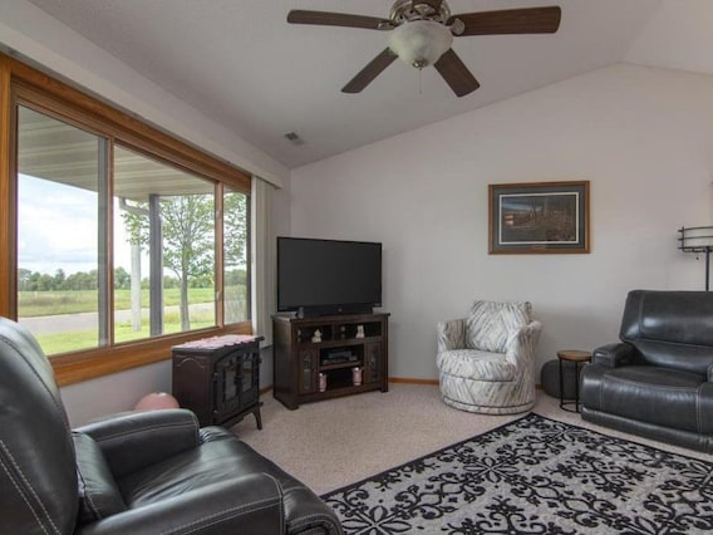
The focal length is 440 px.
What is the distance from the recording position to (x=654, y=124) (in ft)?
13.5

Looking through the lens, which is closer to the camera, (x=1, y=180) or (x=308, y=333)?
(x=1, y=180)

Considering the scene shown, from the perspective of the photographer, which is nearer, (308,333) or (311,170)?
(308,333)

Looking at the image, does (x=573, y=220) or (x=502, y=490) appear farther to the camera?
(x=573, y=220)

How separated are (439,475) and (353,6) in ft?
9.09

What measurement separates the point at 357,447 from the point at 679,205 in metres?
3.76

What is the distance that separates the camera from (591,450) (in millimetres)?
2775

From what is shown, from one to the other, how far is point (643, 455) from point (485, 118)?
3.38 m

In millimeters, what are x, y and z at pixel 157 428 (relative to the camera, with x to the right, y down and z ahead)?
(-764, 621, 1710)

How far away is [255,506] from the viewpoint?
1.09 metres

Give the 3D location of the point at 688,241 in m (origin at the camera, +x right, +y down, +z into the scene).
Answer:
(2.97, -0.23, 3.78)

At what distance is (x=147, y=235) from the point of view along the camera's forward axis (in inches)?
125

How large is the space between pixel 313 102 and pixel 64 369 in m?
2.54

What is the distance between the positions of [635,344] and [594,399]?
72 cm

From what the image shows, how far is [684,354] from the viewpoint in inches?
127

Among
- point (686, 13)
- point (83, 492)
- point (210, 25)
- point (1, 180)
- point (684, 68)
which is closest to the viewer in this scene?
point (83, 492)

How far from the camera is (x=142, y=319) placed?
3.12 meters

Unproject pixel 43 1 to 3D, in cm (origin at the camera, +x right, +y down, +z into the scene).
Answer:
(-145, -123, 208)

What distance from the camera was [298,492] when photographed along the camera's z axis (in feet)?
4.39

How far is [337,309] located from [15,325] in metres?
3.05

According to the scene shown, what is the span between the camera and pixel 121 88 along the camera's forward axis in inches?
102

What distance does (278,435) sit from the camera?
3184mm

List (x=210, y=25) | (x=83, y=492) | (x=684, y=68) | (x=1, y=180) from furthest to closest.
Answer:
(x=684, y=68) → (x=210, y=25) → (x=1, y=180) → (x=83, y=492)
